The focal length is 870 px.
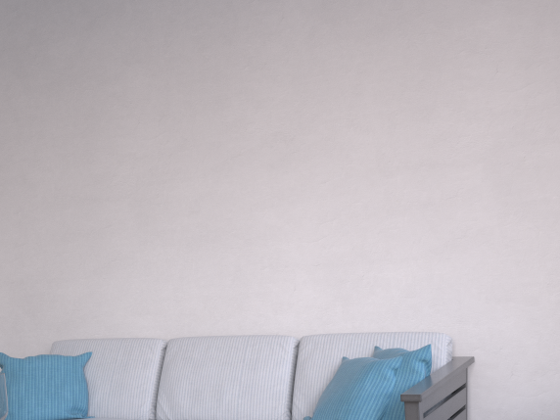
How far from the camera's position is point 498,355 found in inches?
139

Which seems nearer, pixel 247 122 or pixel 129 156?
pixel 247 122

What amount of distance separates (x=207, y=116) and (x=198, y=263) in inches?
27.9

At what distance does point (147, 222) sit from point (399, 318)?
1373 mm

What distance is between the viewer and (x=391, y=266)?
376 cm

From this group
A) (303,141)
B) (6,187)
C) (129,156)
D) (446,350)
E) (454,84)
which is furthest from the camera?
(6,187)

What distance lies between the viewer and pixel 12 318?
4.64 metres

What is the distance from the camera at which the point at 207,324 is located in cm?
413

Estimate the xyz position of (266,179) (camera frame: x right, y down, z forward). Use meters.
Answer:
(-0.06, -0.14, 4.04)

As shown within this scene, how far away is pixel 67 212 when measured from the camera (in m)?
4.52

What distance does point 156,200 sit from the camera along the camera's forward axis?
4293 mm

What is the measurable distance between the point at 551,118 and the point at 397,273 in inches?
35.3

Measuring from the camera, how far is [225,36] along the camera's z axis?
165 inches

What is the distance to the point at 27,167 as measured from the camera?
465cm

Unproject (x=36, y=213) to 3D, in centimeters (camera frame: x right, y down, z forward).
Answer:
(-128, 2, 461)

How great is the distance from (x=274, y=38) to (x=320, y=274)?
1.11m

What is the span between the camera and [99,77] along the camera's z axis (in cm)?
448

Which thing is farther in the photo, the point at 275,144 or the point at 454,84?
the point at 275,144

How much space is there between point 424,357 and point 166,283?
1.56 meters

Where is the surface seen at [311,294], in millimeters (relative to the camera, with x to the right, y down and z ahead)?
(144, 381, 3907)

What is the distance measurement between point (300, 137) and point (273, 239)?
480mm

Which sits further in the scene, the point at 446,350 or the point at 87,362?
the point at 87,362

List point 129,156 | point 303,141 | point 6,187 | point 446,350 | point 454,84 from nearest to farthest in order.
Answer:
1. point 446,350
2. point 454,84
3. point 303,141
4. point 129,156
5. point 6,187
